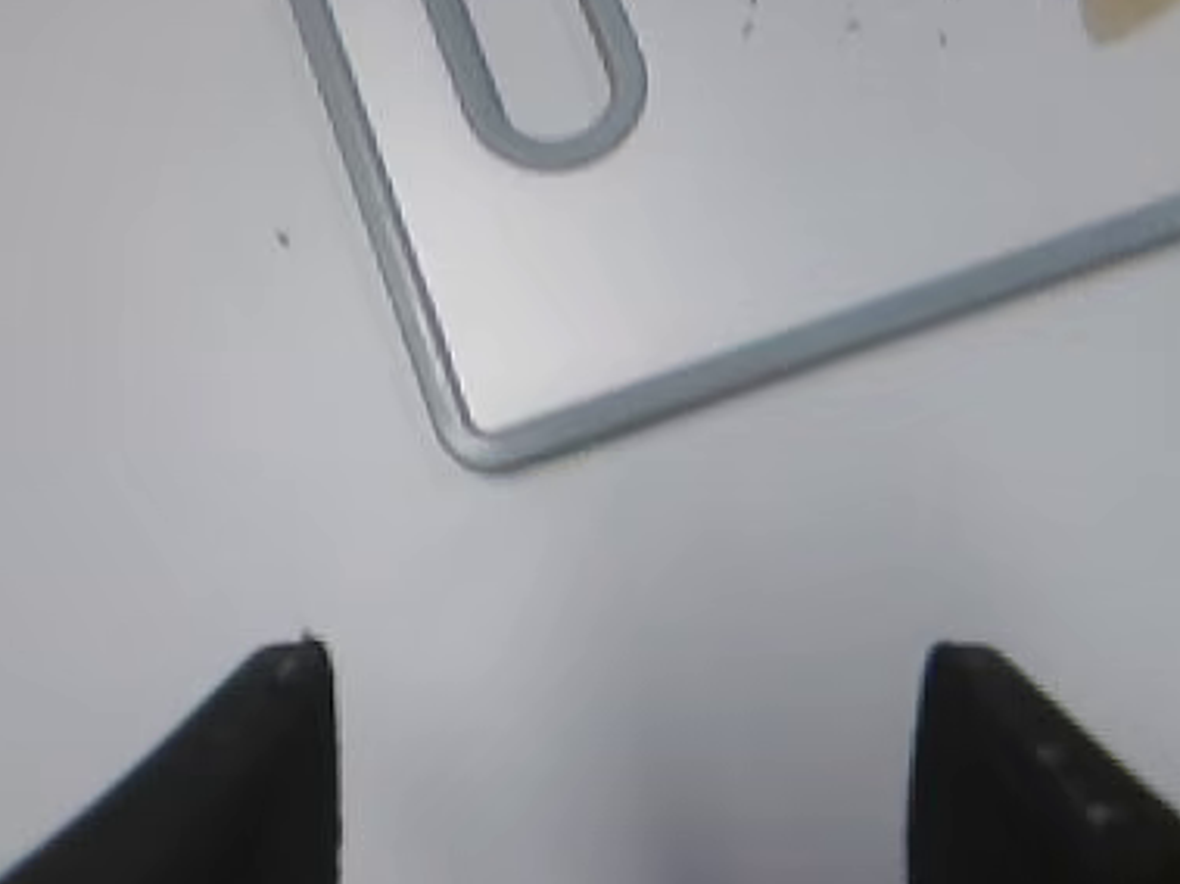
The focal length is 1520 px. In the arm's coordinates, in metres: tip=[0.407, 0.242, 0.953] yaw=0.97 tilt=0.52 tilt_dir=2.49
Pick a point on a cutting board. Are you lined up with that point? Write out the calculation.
Cutting board: at (736, 66)
Where the gripper would land: (579, 662)
Error right in the picture ≈ 0.031 m
Error up in the picture ≈ 0.126 m
Picture right, in the arm's axes = (cos(yaw), sin(yaw)) = (cos(0.97), sin(0.97)) = (0.565, 0.825)
Picture up, in the arm's axes = (-sin(yaw), cos(yaw)) = (-0.825, 0.565)
Move = error right * picture right + error up * picture up = 0.031 * (0.565, 0.825) + 0.126 * (-0.825, 0.565) = (-0.086, 0.097) m
Target = tip + move = (0.407, 0.242) + (-0.086, 0.097) = (0.321, 0.339) m
Distance to move = sqrt((-0.086)^2 + 0.097^2) = 0.130 m
Lined up (within 0.02 m)? 0.130 >= 0.02, so no
